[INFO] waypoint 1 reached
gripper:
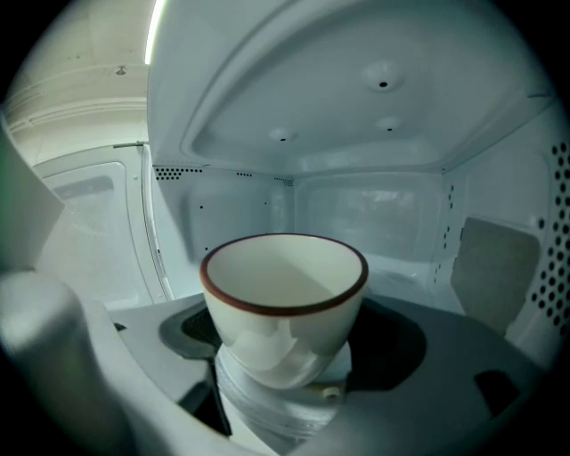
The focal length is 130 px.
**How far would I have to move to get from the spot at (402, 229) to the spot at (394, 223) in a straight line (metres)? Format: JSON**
{"answer_m": 0.014}

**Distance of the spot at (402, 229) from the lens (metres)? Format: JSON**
{"answer_m": 0.168}

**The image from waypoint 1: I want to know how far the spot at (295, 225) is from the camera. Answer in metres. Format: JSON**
{"answer_m": 0.307}

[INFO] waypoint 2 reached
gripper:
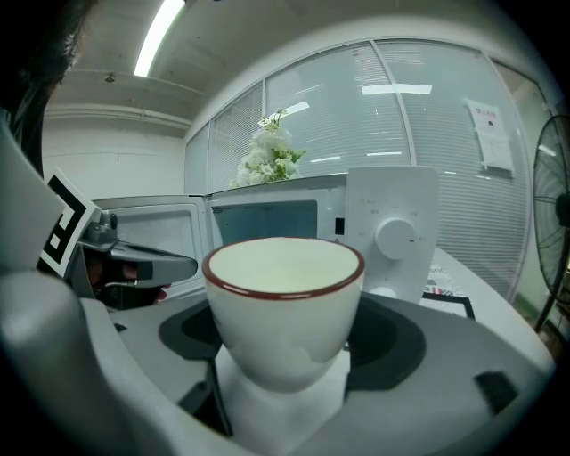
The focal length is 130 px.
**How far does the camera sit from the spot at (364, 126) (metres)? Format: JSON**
{"answer_m": 0.646}

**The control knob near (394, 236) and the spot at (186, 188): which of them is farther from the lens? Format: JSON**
{"answer": "spot at (186, 188)"}

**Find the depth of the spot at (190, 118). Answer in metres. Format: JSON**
{"answer_m": 1.919}

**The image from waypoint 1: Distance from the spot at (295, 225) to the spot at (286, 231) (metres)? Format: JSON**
{"answer_m": 0.024}

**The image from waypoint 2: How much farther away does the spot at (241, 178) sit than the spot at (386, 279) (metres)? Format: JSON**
{"answer_m": 0.144}

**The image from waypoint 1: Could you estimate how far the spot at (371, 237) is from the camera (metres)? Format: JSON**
{"answer_m": 0.204}

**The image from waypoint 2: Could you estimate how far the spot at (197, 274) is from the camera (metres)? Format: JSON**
{"answer_m": 0.304}

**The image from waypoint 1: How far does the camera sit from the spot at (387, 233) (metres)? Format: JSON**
{"answer_m": 0.185}

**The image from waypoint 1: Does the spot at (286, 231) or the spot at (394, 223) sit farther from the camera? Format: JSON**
{"answer": "spot at (286, 231)"}

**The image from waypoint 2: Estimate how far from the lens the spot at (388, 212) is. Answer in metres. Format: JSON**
{"answer_m": 0.111}

